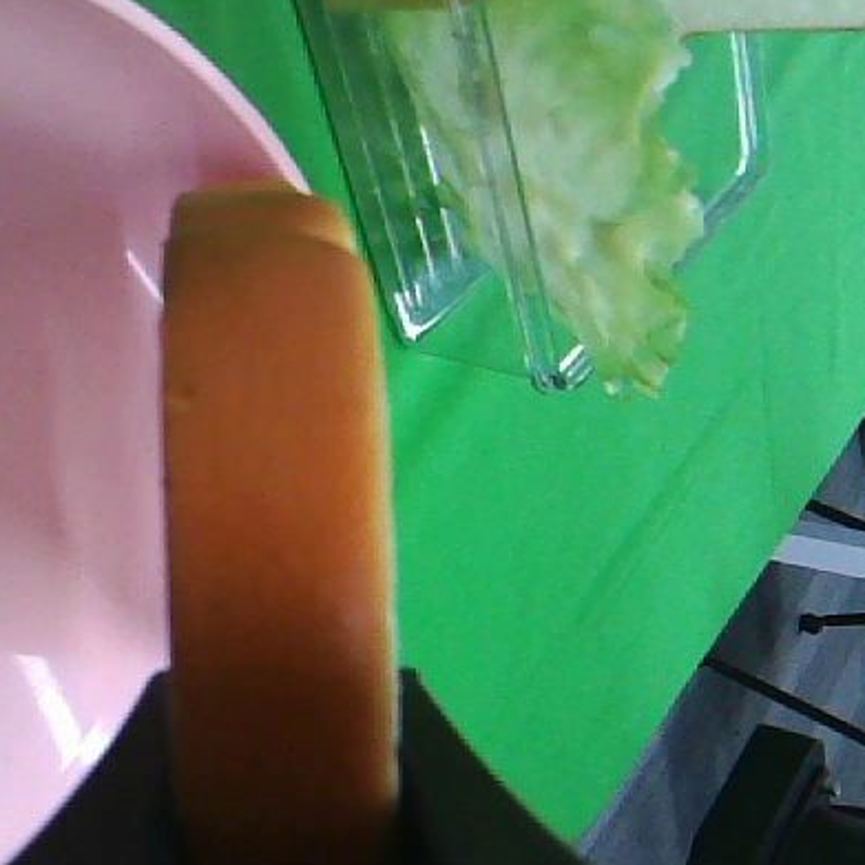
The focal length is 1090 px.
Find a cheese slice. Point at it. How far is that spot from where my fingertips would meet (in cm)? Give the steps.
Where the fingertips would meet: pixel (273, 747), depth ≈ 12.1 cm
Cheese slice: pixel (282, 684), depth ≈ 8.5 cm
Forward = object depth - fingertip depth = 8.5 - 12.1 = -3.6 cm
Right of the fingertips ≈ 0.1 cm
Down from the fingertips ≈ -1.4 cm
Distance = sqrt(forward^2 + right^2 + down^2) = sqrt((-3.6)^2 + 0.1^2 + (-1.4)^2) = 3.9 cm
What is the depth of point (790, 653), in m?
2.86
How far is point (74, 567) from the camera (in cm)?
21.5
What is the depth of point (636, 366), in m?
0.22
